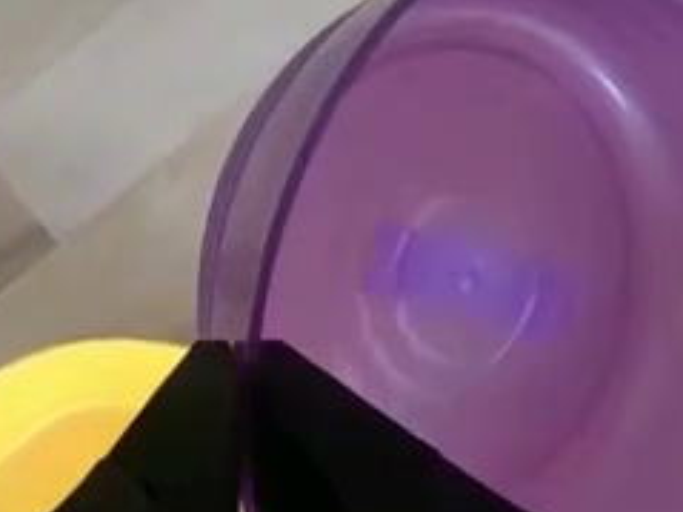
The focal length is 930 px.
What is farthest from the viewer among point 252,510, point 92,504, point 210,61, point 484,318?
point 210,61

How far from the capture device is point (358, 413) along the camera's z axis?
86 millimetres

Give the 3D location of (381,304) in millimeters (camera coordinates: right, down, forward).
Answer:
(5, 7, 147)

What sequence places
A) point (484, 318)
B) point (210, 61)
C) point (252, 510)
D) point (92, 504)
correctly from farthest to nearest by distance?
1. point (210, 61)
2. point (484, 318)
3. point (252, 510)
4. point (92, 504)

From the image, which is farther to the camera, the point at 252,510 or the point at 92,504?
the point at 252,510

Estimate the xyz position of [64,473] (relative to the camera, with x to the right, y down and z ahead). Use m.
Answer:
(-0.078, 0.061, 0.252)

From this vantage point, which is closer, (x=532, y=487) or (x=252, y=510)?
(x=252, y=510)

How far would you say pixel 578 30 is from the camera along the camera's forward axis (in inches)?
6.06

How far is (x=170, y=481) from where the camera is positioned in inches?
2.72

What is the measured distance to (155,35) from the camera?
0.28 m

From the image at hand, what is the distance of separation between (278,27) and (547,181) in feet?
0.51

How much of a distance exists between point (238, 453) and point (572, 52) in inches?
4.04

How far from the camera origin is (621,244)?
17.0 centimetres

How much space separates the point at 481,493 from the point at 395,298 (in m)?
0.08

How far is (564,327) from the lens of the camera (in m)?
0.17

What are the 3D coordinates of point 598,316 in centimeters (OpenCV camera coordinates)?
(4.2, 1.0, 16.9)

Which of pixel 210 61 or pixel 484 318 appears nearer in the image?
pixel 484 318

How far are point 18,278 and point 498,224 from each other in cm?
16.0

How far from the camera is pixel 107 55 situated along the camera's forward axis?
279mm

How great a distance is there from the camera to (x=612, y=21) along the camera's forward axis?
0.506ft

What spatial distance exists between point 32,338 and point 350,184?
0.15 m

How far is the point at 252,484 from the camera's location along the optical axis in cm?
9.2
